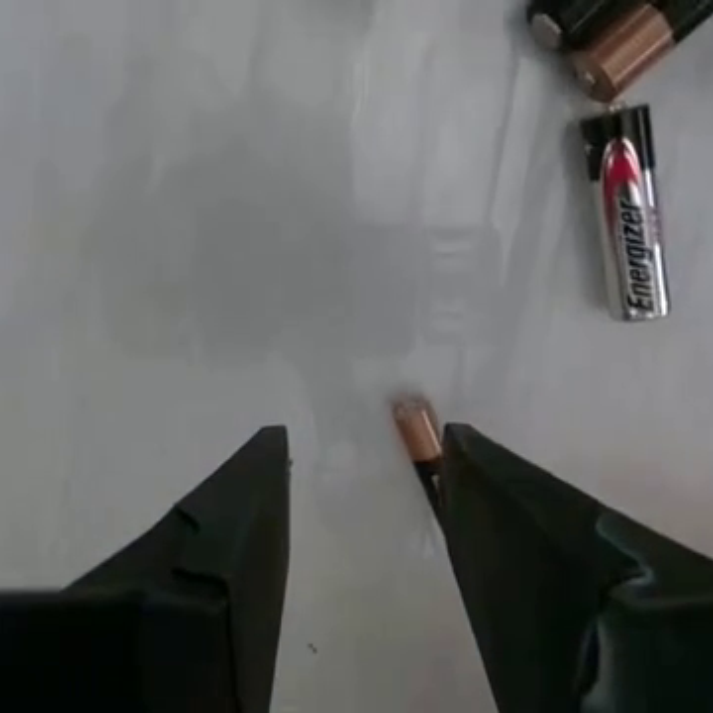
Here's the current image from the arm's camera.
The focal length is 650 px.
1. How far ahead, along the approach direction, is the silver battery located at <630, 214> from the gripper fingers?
Approximately 53 millimetres.
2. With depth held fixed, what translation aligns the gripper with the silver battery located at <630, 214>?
Right 63 millimetres / up 34 millimetres.
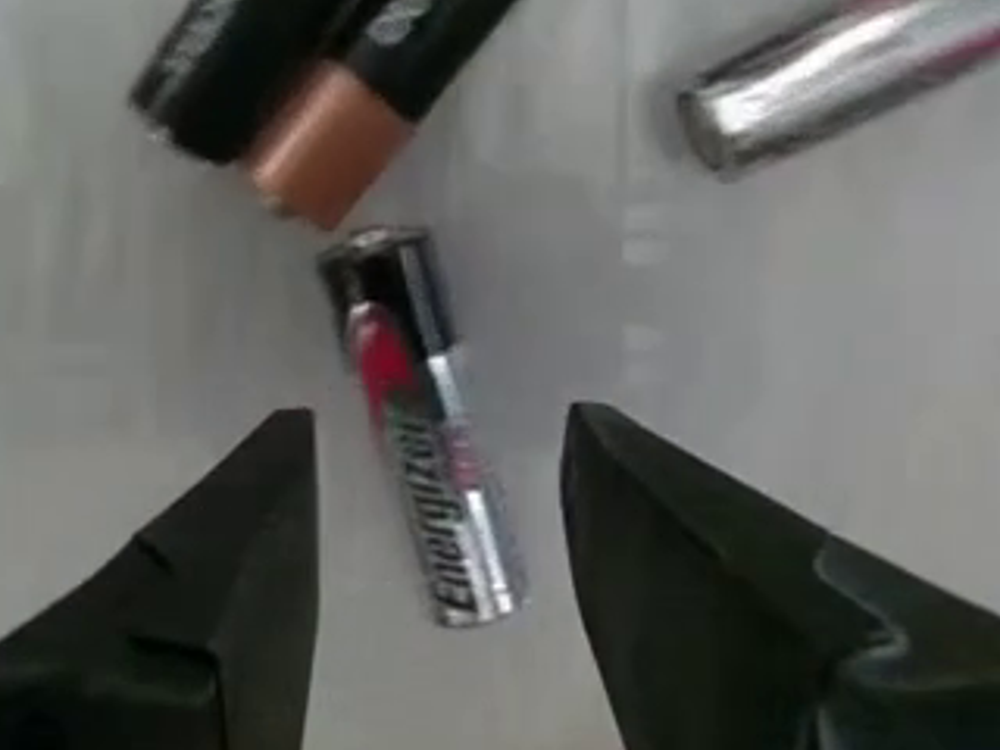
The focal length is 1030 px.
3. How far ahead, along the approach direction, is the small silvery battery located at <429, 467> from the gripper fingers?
Approximately 12 millimetres.
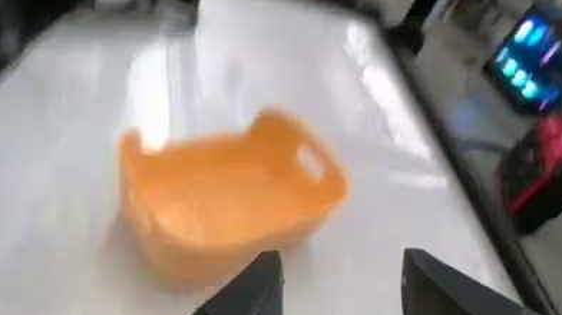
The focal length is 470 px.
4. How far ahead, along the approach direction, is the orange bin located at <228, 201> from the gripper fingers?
Approximately 248 millimetres.
